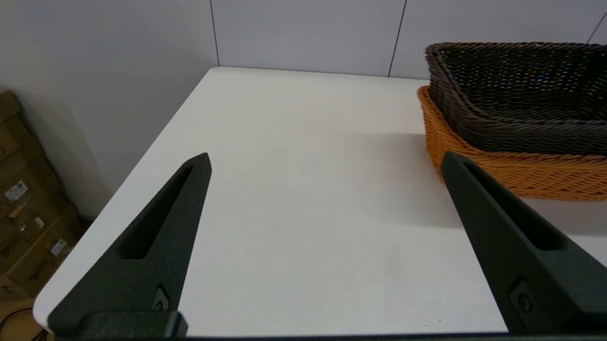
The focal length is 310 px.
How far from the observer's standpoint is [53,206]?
1062 millimetres

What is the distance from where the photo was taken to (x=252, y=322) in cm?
26.8

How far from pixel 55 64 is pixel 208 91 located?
1.413ft

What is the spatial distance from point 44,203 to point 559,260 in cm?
134.7

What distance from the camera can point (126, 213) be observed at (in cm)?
34.5

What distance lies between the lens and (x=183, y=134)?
47.9 cm

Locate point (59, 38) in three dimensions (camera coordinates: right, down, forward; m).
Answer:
(-0.554, -0.303, 0.674)

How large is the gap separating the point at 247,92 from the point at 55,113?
68.2 cm

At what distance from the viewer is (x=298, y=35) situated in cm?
65.8

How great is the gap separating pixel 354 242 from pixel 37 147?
3.647ft

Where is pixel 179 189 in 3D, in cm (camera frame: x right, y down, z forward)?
(-4.1, 0.5, 9.7)

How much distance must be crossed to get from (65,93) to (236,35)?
0.482 m

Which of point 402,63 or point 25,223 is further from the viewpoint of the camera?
point 25,223

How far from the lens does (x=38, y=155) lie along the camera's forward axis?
0.969 meters

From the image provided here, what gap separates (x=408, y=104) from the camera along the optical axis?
619mm

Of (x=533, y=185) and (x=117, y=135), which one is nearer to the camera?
(x=533, y=185)

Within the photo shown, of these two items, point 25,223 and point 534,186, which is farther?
point 25,223

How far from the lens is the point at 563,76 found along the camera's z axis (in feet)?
1.616

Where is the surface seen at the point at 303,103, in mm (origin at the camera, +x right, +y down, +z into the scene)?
(-9, -138, 589)

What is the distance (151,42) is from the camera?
67.4 centimetres

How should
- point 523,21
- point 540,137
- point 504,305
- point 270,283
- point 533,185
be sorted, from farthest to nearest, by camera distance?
1. point 523,21
2. point 533,185
3. point 540,137
4. point 270,283
5. point 504,305

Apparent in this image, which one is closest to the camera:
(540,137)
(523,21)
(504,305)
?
(504,305)

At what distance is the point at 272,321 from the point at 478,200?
228 mm
